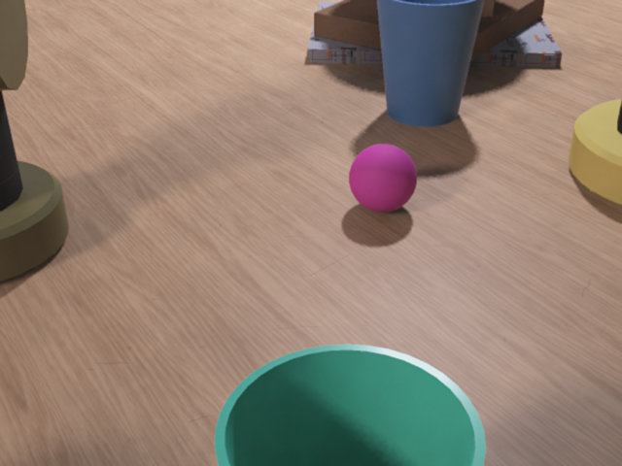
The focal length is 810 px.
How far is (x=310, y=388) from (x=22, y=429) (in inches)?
6.86

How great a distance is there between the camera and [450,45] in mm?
629

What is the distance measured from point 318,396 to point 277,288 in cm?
19.8

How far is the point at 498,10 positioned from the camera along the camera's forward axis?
0.820 metres

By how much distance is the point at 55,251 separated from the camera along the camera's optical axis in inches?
19.96

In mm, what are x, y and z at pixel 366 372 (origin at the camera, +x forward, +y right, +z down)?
(279, 19, 48)

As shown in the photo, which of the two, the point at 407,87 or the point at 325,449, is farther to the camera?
the point at 407,87

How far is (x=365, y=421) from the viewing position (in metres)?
0.287

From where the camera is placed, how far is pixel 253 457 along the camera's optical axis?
0.270m

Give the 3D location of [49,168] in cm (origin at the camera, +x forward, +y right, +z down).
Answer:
(61.4, -19.7, -4.9)

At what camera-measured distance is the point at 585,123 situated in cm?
59.0

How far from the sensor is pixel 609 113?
1.989 feet

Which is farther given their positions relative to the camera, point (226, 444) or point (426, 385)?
point (426, 385)

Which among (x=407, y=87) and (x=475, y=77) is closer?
(x=407, y=87)

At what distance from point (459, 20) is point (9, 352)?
400mm

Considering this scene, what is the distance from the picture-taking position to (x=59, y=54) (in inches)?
32.73
